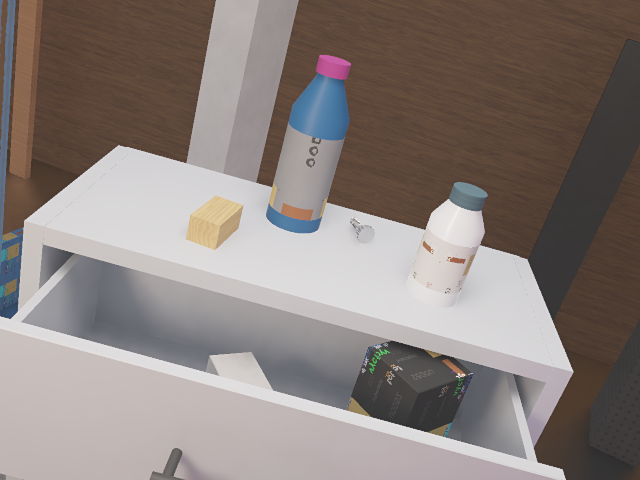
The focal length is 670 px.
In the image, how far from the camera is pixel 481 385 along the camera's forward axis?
675 millimetres

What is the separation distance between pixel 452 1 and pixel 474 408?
8.826ft

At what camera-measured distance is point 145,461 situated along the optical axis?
19.55 inches

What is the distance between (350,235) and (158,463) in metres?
0.297

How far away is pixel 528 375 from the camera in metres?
0.567

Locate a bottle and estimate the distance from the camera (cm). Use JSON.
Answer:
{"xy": [311, 150], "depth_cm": 62.3}

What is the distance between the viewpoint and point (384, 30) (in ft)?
10.313

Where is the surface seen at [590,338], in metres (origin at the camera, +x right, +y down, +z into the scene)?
(1.388, 0.505, 3.460)

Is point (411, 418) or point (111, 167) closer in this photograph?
point (411, 418)

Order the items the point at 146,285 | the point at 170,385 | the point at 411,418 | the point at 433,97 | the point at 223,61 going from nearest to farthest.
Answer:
1. the point at 170,385
2. the point at 411,418
3. the point at 146,285
4. the point at 223,61
5. the point at 433,97

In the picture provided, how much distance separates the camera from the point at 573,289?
338.5 cm

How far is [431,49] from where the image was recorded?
3.123 m

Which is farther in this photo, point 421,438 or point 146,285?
point 146,285

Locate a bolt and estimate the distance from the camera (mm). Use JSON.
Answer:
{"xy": [363, 232], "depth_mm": 671}

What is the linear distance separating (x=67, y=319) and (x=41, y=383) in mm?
149

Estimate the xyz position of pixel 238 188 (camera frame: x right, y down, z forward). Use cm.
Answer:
(-8.7, -5.5, 72.1)

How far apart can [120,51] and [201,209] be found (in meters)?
3.204

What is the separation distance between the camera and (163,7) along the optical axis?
3365mm

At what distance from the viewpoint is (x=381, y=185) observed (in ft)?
11.254
